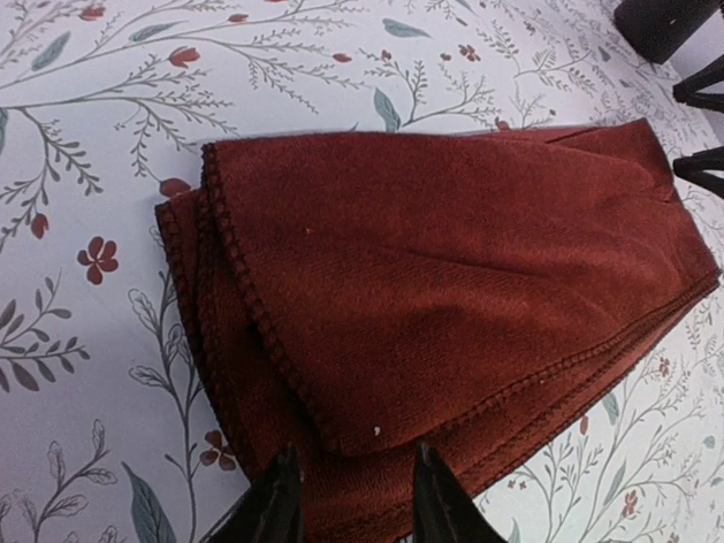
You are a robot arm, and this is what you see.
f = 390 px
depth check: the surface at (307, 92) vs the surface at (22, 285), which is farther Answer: surface at (307, 92)
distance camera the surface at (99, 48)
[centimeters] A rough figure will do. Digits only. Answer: 14
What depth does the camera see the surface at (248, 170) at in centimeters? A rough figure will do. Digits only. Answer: 13
